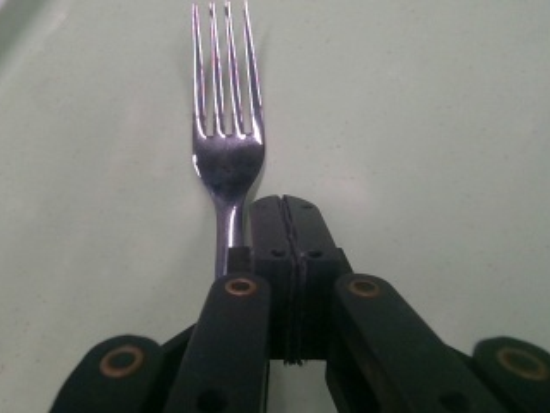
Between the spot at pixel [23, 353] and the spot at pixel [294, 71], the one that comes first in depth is the spot at pixel [23, 353].
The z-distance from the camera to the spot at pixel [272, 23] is 141 mm.
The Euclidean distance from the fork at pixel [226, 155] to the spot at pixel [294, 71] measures 41 mm.
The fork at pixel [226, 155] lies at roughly 124 mm from the camera.
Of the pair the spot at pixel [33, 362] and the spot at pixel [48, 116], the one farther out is the spot at pixel [48, 116].
